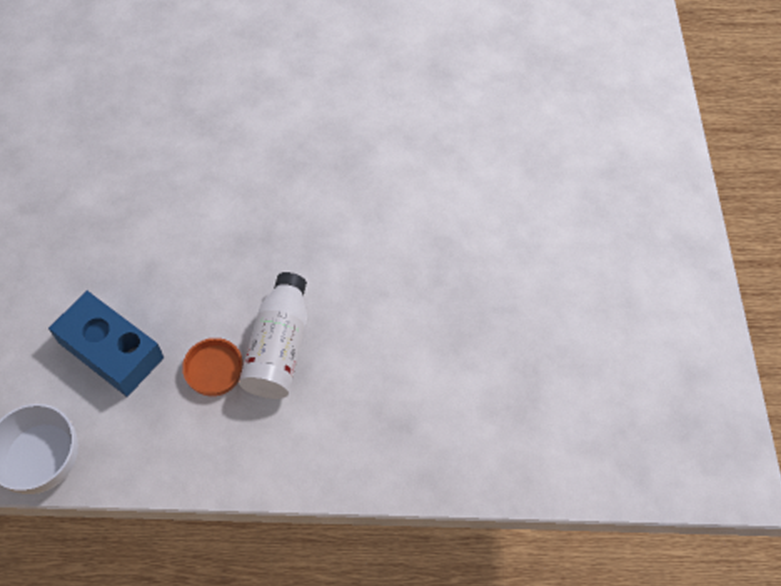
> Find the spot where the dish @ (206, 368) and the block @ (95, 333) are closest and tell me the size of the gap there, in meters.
~0.023 m
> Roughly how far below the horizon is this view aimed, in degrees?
~62°
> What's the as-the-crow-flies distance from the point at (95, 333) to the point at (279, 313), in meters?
~0.178 m
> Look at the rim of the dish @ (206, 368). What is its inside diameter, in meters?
~0.052 m
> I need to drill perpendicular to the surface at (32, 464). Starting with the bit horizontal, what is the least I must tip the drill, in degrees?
~90°
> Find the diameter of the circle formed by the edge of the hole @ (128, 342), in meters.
~0.021 m
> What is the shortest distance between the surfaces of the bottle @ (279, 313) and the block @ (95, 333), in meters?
~0.083 m
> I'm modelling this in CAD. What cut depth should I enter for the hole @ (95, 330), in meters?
~0.010 m
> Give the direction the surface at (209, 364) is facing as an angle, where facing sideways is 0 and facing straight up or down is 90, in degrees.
~90°
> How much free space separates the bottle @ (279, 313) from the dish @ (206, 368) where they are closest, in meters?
~0.005 m
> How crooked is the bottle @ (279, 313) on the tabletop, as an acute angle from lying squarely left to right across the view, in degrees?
~80°
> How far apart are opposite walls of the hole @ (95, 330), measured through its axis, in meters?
~0.026 m
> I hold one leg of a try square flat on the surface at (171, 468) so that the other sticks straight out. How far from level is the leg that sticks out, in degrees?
~90°
